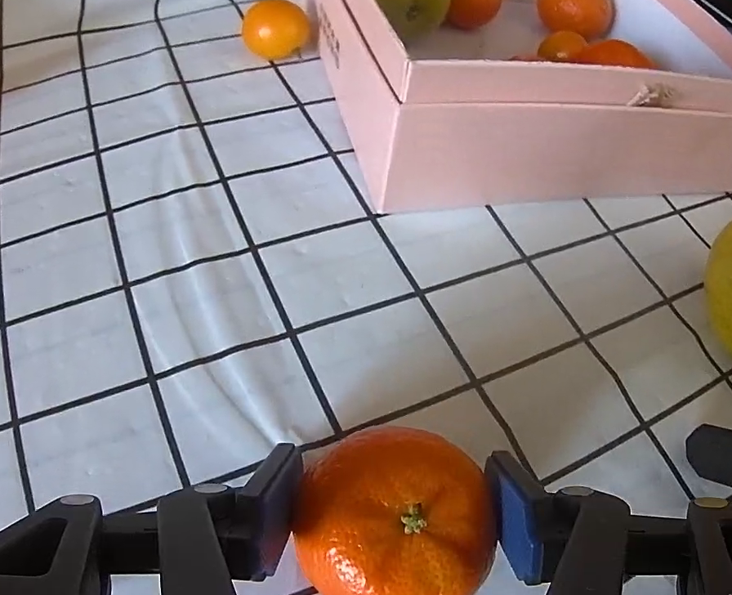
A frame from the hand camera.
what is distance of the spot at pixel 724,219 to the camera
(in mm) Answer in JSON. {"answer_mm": 266}
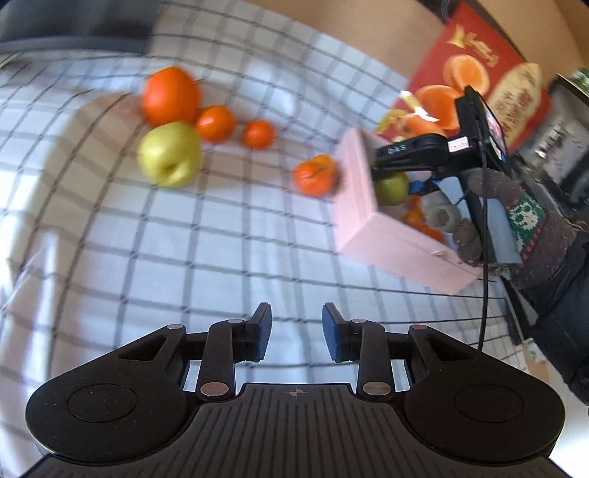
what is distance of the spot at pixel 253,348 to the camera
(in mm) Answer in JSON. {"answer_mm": 98}
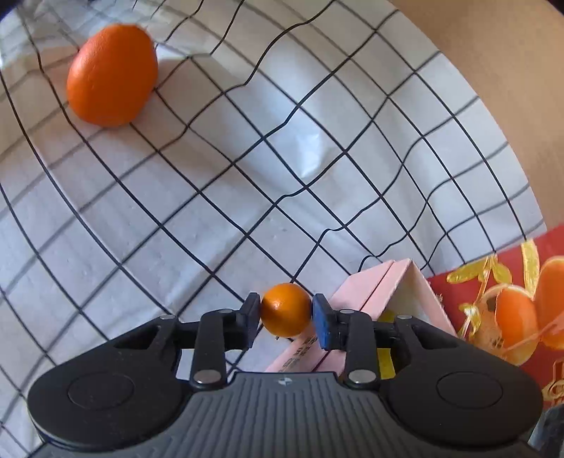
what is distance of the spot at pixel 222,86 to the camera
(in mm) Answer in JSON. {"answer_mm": 175}
